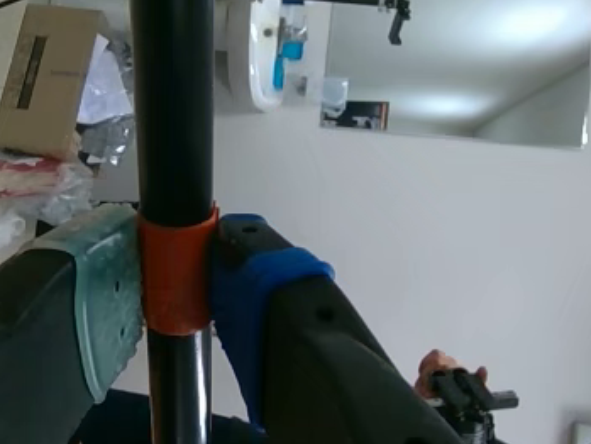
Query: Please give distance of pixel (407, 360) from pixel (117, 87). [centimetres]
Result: roughly 141 centimetres
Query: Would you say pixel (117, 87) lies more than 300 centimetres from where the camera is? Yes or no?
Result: no
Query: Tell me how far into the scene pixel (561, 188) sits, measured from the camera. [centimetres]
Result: roughly 242 centimetres
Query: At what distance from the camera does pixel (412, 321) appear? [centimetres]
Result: roughly 247 centimetres
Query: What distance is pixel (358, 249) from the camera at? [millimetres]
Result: roughly 2472 millimetres
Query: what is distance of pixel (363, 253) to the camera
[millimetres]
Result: roughly 2473 millimetres
